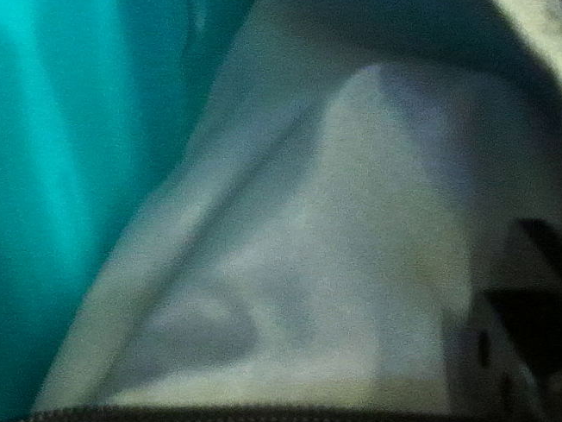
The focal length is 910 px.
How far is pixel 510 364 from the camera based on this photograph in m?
0.13

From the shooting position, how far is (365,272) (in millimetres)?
169

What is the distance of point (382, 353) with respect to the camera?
165mm

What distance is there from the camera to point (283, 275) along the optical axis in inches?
6.63

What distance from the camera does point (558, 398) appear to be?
0.11 meters
